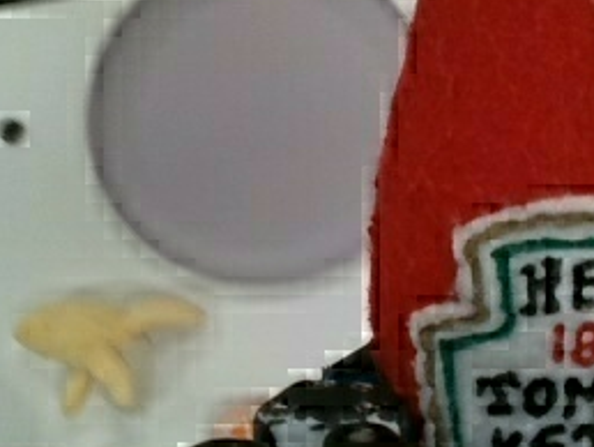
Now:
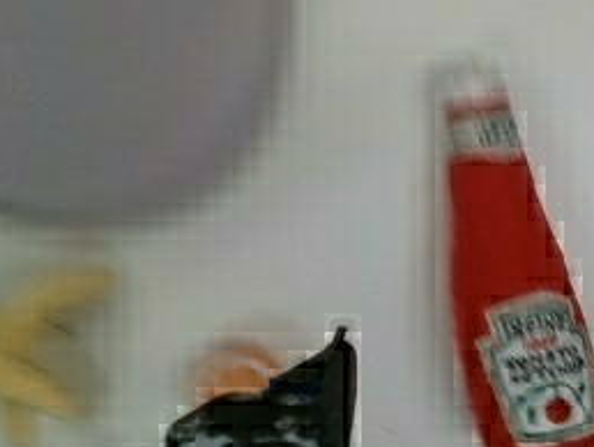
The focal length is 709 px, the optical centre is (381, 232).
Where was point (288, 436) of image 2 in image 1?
on the gripper
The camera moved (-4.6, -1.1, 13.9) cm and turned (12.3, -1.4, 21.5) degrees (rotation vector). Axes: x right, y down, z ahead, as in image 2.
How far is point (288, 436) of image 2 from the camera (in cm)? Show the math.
In image 1: it moves with the camera, so can't triangulate
Depth: about 11.0 cm
